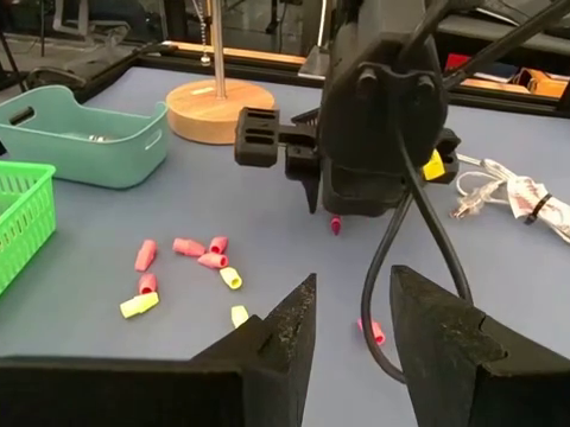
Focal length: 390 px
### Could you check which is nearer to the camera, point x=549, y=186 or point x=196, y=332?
Point x=196, y=332.

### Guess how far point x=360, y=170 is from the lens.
Approx. 20.5 centimeters.

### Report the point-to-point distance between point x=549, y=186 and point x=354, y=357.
Approx. 34.6 centimeters.

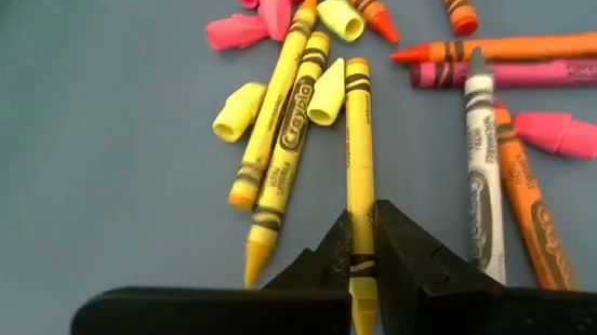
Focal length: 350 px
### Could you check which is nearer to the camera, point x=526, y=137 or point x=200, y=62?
Point x=526, y=137.

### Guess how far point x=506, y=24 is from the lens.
Approx. 12.8 centimeters.

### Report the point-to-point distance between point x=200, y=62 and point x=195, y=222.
Approx. 6.4 centimeters.

